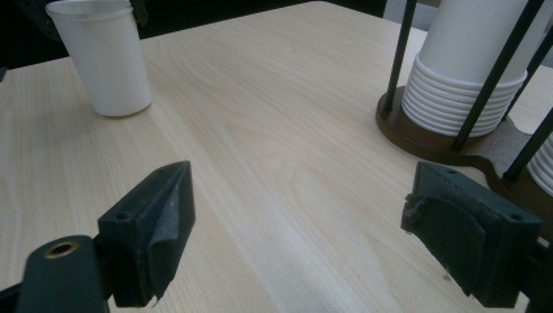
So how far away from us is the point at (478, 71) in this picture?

18.5cm

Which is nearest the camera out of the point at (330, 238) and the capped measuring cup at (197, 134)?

not in the image

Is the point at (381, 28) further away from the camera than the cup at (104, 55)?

yes

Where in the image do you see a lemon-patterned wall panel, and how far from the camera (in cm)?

no lemon-patterned wall panel in this image

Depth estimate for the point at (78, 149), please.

24.1cm

